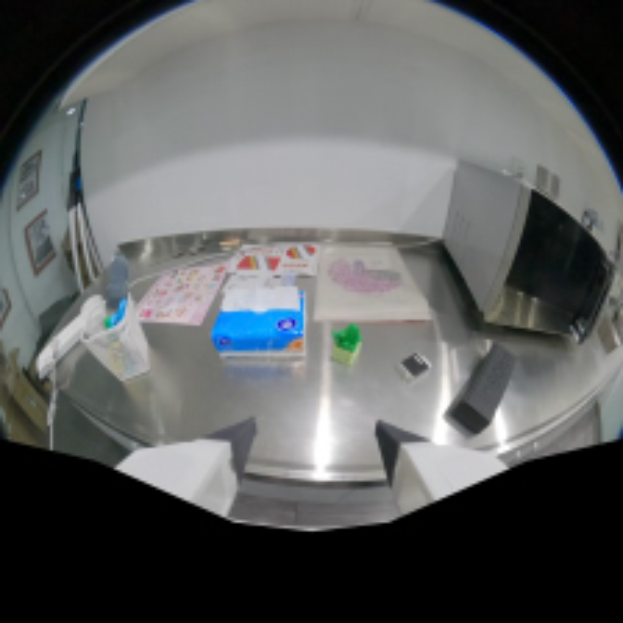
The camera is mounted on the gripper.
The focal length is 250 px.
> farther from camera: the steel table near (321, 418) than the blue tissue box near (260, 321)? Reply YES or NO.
NO
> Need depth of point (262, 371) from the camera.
~342 mm
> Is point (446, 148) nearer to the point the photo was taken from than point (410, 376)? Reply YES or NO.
NO
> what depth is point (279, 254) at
~616 mm
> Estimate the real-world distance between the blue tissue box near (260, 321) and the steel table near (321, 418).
~162 mm
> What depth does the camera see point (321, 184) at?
~578 mm
